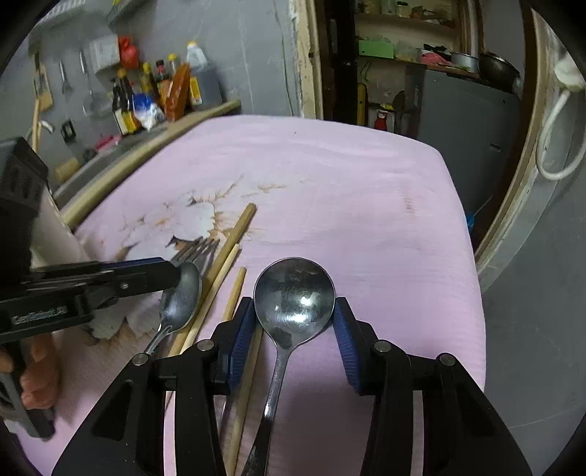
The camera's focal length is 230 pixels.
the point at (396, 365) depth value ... 6.4 centimeters
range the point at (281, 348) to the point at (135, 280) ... 9.3 centimeters
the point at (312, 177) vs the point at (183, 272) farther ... the point at (312, 177)
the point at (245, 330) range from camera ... 9.7 centimeters
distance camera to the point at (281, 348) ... 11.0 centimeters
